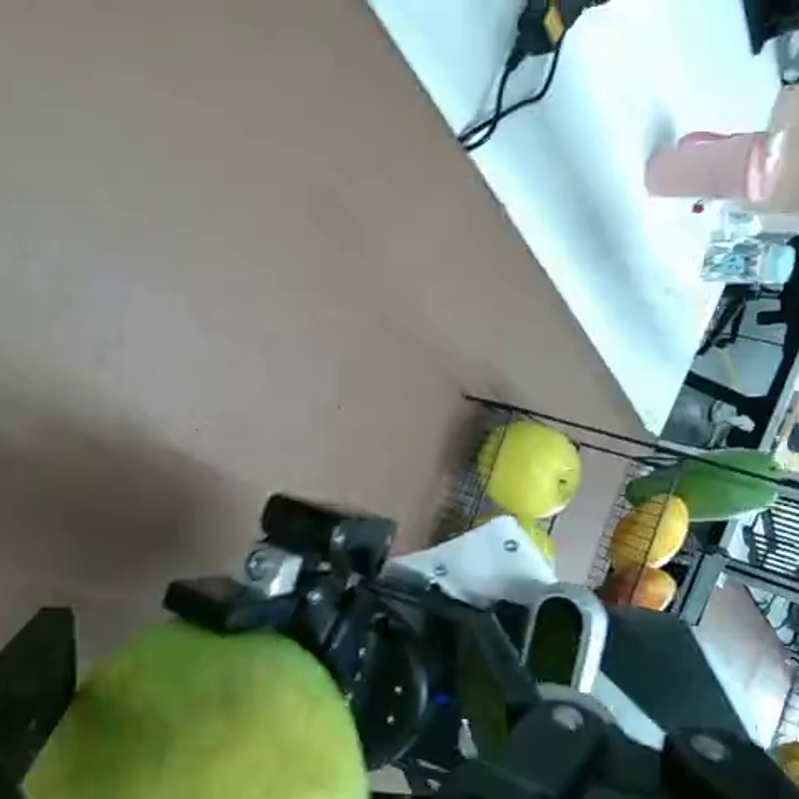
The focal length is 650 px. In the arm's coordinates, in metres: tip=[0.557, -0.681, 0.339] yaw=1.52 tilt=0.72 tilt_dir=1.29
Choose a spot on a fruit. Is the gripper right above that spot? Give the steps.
Fruit: at (213, 716)
Going straight down, the gripper lands at: (236, 590)
Offset right in the image ≈ -0.024 m
Offset up in the image ≈ -0.008 m
Image right, in the arm's axes = (cos(yaw), sin(yaw)) = (cos(1.52), sin(1.52)) = (0.051, 0.999)
Image up, in the arm's axes = (-sin(yaw), cos(yaw)) = (-0.999, 0.051)
Move = offset right × image right + offset up × image up = -0.024 × (0.051, 0.999) + (-0.008) × (-0.999, 0.051) = (0.007, -0.024) m
Target = tip + move = (0.557, -0.681) + (0.007, -0.024) = (0.564, -0.705) m
Length of the move = √(0.007² + (-0.024)²) = 0.025 m
Lined up (within 0.02 m)? 0.025 ≥ 0.02, so no
